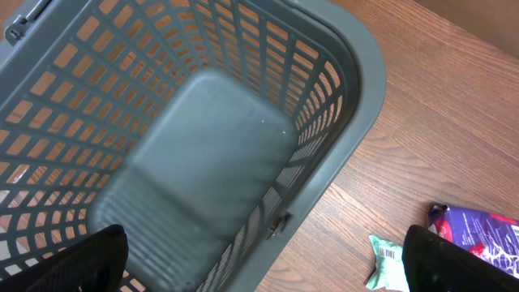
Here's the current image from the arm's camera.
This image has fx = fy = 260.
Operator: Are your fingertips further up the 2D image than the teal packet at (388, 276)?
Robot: yes
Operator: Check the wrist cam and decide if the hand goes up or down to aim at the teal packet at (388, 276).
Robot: down
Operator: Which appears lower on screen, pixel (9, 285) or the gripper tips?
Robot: pixel (9, 285)
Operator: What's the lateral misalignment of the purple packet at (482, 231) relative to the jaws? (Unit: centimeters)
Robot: right: 31.7 cm
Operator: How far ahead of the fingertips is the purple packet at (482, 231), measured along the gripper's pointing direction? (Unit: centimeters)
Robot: roughly 21.2 cm
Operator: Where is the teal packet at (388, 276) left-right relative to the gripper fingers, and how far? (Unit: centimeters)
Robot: right: 20.4 cm
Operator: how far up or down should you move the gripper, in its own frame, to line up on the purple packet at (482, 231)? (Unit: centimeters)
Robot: down: 20.0 cm
